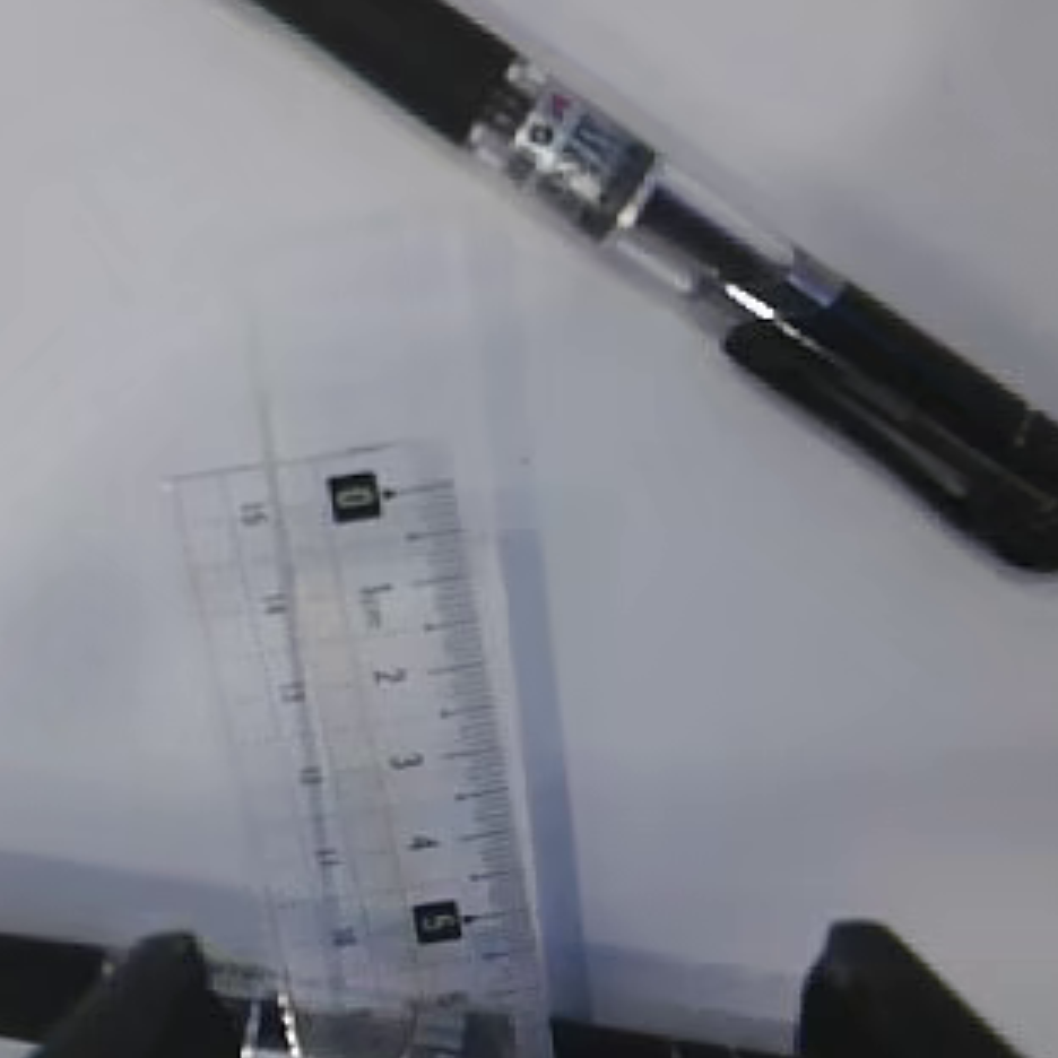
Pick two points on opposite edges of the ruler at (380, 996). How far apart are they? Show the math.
Real size ≈ 3.0 cm
Endpoints: (294, 1015), (540, 963)
Size in pixels = √((540 − 294)² + (1015 − 963)²) = 251 px
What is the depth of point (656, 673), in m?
0.20
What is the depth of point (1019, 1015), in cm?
20.7
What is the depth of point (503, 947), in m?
0.19
